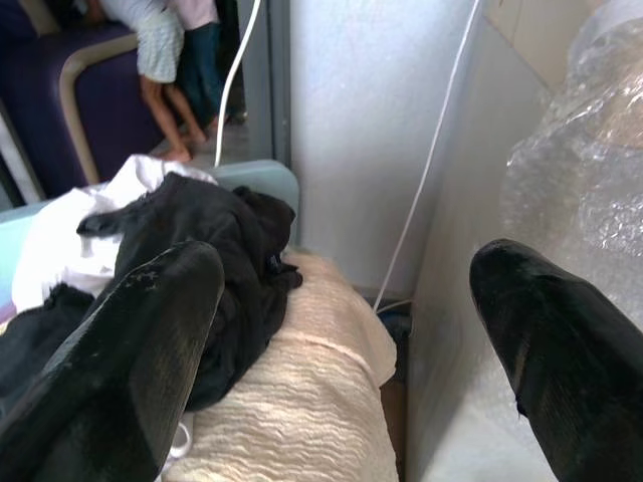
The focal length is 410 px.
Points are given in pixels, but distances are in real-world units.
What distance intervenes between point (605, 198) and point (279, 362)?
0.249 m

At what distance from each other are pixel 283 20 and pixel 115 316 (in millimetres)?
783

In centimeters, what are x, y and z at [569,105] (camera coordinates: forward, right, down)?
(23.0, 13.9, -7.7)

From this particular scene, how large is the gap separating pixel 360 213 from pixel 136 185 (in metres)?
0.620

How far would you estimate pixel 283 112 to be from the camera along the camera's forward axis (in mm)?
823

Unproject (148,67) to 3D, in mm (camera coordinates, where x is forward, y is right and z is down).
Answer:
(1455, -630, -626)

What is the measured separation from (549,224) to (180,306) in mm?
259

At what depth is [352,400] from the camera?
309 mm

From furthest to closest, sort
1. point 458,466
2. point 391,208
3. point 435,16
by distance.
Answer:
point 391,208 > point 435,16 > point 458,466

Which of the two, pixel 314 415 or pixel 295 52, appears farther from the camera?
pixel 295 52

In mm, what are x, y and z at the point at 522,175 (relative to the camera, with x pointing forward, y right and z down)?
(266, 130, -44)

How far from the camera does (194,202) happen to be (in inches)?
13.76

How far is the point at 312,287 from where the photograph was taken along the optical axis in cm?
39.0

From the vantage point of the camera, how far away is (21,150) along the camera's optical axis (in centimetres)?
102.8

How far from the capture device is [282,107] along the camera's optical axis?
0.815 m

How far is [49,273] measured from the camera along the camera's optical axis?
1.117 ft

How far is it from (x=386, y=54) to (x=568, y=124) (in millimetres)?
589

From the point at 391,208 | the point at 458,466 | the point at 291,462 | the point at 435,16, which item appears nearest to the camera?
the point at 291,462

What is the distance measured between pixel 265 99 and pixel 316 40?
0.144 meters

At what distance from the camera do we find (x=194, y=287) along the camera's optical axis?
0.085 meters

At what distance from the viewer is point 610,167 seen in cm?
22.7

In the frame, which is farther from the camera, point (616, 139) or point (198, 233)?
point (198, 233)

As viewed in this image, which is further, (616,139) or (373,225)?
(373,225)
